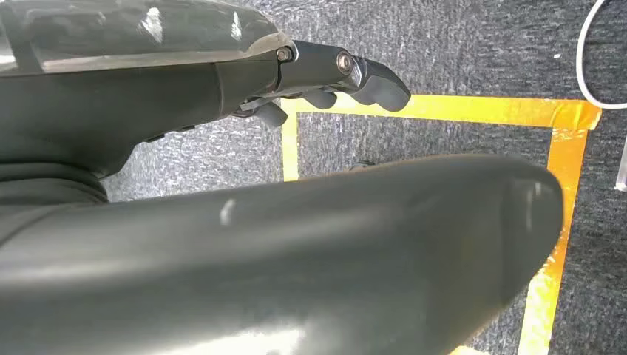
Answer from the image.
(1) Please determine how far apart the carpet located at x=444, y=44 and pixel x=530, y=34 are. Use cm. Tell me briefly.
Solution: approx 13.7 centimetres
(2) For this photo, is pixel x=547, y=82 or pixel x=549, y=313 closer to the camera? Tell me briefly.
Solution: pixel x=547, y=82
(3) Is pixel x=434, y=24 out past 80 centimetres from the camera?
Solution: No
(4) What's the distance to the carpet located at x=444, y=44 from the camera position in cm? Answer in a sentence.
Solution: That's 59.9 centimetres.
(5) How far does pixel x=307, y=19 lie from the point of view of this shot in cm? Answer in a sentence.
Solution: It's about 73.8 centimetres away.
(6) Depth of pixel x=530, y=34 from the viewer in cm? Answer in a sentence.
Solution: The depth is 52.6 centimetres.
